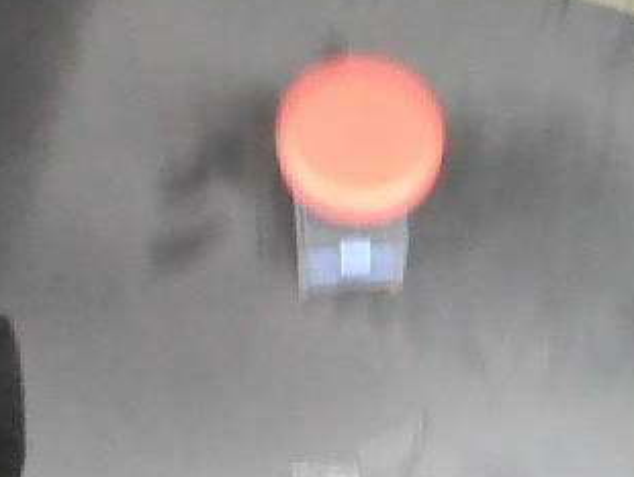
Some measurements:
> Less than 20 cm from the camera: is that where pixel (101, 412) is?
no
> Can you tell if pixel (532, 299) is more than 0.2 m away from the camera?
yes
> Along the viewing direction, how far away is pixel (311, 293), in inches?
~11.9 in
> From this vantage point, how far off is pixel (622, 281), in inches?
~12.0 in
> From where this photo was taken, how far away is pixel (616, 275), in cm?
~30.5 cm
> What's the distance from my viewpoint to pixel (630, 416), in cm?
~29.3 cm
